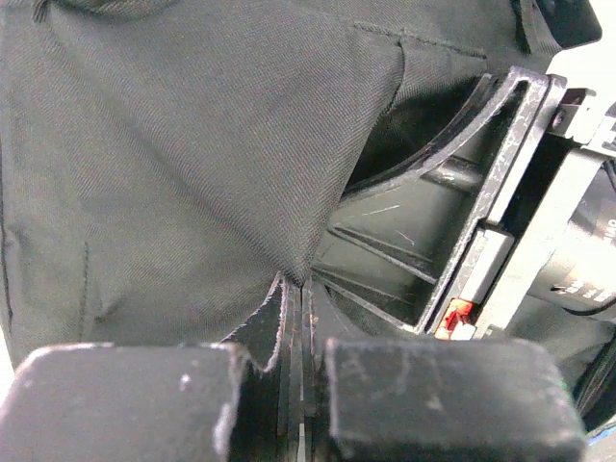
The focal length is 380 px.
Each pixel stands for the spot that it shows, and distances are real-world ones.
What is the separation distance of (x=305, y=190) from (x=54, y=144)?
114 millimetres

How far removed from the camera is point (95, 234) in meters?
0.17

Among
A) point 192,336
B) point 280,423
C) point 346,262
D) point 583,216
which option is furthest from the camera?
point 192,336

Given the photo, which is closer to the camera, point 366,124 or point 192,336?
point 366,124

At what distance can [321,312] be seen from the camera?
0.324ft

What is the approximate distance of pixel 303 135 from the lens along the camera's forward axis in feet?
0.42

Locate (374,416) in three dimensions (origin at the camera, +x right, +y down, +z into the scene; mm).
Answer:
(5, 15, 30)

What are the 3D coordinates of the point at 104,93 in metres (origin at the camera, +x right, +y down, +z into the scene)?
(-0.079, -0.054, 0.145)

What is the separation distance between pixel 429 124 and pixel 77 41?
140 millimetres

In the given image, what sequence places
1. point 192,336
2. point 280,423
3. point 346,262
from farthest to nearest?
point 192,336 → point 346,262 → point 280,423

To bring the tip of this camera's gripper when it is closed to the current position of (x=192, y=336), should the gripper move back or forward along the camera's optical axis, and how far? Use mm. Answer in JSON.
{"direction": "forward", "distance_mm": 41}

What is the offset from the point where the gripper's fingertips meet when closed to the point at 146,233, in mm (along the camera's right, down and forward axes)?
(-70, -18, 21)

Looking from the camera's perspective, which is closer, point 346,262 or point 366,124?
point 366,124

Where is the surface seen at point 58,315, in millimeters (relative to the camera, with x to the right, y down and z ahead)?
(-127, 41, 189)

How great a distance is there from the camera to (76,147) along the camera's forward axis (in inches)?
6.24

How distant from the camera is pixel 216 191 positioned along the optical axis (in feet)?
0.46

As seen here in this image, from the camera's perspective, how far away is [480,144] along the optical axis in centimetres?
12.3

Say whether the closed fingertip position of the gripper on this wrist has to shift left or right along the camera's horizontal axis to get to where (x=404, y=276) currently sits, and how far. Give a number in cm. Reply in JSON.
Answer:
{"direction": "right", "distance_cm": 4.2}

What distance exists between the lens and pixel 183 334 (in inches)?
7.52

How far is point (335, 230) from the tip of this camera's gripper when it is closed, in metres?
0.02

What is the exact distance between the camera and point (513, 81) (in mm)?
111

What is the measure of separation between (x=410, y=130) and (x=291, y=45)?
0.191ft

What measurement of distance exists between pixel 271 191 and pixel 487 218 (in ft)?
0.23

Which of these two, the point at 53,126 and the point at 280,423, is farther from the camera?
the point at 53,126

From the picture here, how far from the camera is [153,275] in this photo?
17.8cm

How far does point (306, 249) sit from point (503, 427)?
10.2cm
